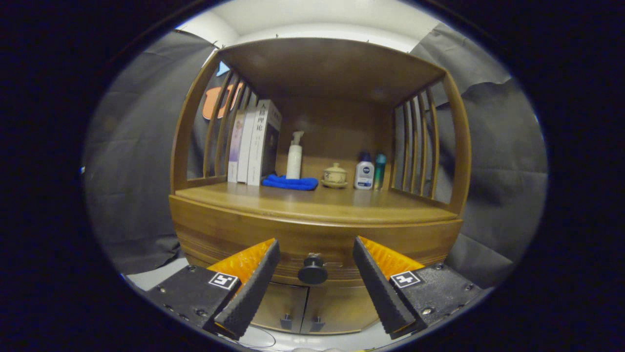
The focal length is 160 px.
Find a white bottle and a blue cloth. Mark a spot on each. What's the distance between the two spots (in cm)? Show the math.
White bottle: at (294, 162), depth ≈ 49.6 cm
Blue cloth: at (304, 184), depth ≈ 41.3 cm
Offset across the image ≈ 8.7 cm
Depth offset = 49.6 − 41.3 = 8.3 cm
Straight-line distance = √(offset across the image² + depth offset²) = √(8.7² + 8.3²) = 12.0 cm
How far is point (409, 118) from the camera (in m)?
0.41
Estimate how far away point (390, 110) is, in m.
0.51
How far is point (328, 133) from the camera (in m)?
0.53
